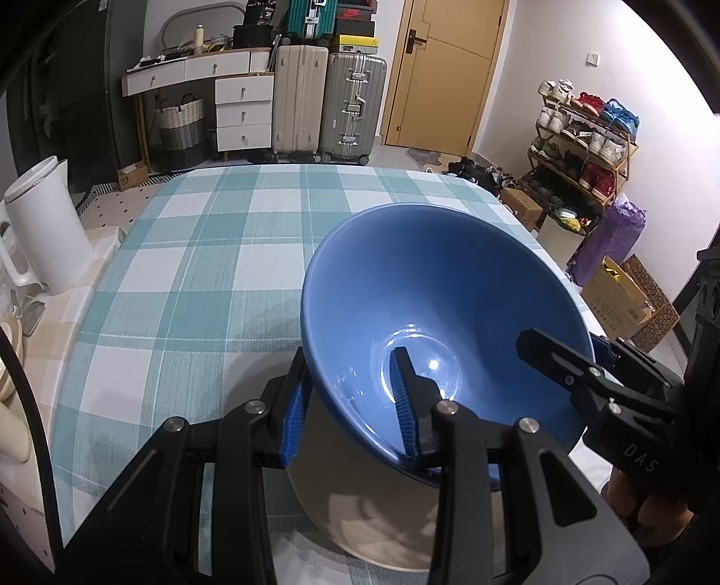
camera to the spot at pixel [193, 429] distance pls
Answer: around 6.6 cm
From the spot at pixel [488, 69], how far is the spot at pixel [193, 375]?
Answer: around 321.6 cm
how far is the spot at pixel [555, 147] from the spot at pixel [482, 260] in real life
Answer: around 215.2 cm
How much distance lies between the spot at pixel [193, 429] and the spot at pixel [325, 477], point to point?
Answer: around 15.5 cm
Is the spot at pixel [213, 326] or is the spot at pixel [555, 147] the farther one from the camera?
Answer: the spot at pixel [555, 147]
what is distance of the spot at pixel [325, 477] to the camera
Answer: around 17.5 cm
What's the depth of the spot at pixel [193, 375] in this frame?
Answer: around 22.6 cm
